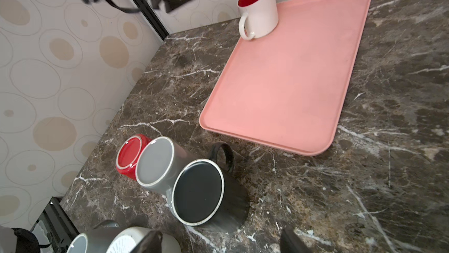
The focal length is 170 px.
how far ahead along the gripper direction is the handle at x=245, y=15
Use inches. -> 16.3 in
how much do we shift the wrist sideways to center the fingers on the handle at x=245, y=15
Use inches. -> right 2.5 in
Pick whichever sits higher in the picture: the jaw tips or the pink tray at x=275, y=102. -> the pink tray at x=275, y=102
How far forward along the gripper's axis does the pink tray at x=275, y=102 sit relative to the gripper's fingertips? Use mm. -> 270 mm
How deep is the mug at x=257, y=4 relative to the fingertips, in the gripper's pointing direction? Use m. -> 0.400 m
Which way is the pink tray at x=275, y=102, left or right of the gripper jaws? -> right
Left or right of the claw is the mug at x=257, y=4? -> right
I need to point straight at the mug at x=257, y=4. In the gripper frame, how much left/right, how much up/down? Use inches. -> right 3.4 in, then up 6.4 in
